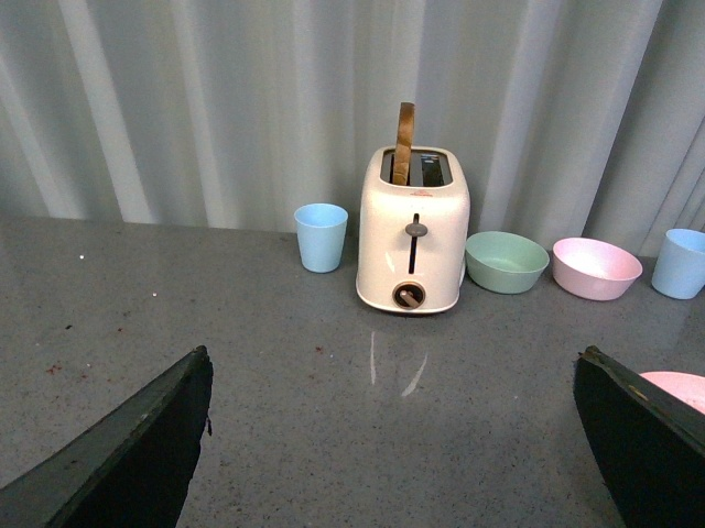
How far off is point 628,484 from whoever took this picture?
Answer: 0.084 m
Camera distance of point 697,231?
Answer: 0.659 m
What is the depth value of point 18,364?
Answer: 0.480 m
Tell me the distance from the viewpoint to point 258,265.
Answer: 0.677 m
